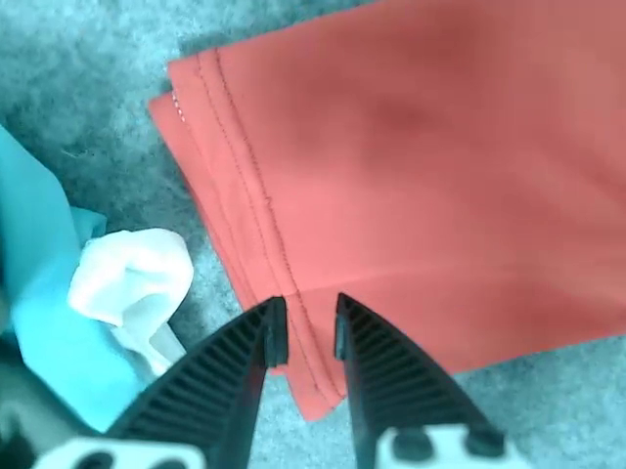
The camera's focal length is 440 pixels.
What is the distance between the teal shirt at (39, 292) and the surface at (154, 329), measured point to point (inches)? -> 1.7 in
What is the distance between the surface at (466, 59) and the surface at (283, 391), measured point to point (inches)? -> 6.4 in
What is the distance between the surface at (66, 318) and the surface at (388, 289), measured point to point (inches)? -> 4.9 in
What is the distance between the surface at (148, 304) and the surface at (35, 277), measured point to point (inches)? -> 1.6 in
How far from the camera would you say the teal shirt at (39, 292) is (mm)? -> 133 mm
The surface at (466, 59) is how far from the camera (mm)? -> 162 mm
